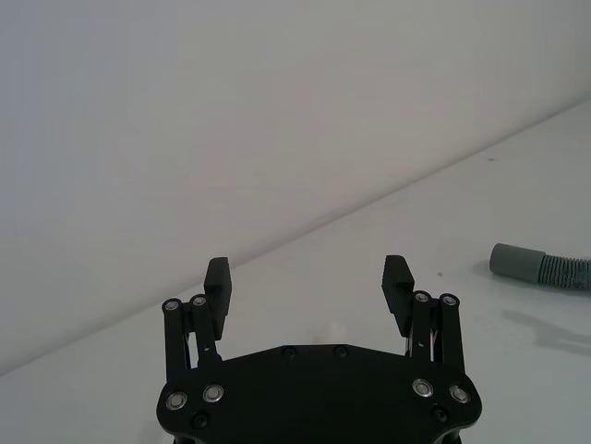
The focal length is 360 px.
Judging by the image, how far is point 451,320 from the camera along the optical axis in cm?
13.6

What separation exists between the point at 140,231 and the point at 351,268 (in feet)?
0.674

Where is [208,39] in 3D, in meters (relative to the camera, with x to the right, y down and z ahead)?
(-0.075, -0.161, 0.315)

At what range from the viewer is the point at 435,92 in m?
0.500

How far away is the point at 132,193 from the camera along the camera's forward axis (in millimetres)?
326

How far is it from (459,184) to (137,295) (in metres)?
0.417

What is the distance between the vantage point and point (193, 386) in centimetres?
10.1

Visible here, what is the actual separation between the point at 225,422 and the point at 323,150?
37.4 cm

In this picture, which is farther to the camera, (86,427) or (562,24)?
(562,24)

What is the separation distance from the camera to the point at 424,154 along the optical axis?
0.532m

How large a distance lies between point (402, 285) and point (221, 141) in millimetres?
259

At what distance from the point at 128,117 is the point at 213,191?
10.7 centimetres

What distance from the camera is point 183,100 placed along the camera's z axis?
1.054 ft

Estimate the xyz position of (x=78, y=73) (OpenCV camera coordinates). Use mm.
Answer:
(-162, -113, 271)

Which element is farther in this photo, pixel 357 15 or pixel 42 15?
pixel 357 15

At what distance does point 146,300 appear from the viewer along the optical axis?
0.369 m

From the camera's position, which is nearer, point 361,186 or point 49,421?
point 49,421

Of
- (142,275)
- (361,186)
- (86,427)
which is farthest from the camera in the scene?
(361,186)

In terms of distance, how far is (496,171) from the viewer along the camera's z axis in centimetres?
50.9

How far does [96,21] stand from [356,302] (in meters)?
0.302

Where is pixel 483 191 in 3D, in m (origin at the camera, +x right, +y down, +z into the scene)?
(0.243, -0.042, 0.465)

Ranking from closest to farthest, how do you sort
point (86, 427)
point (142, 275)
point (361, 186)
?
point (86, 427) → point (142, 275) → point (361, 186)

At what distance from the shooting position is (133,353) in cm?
29.1
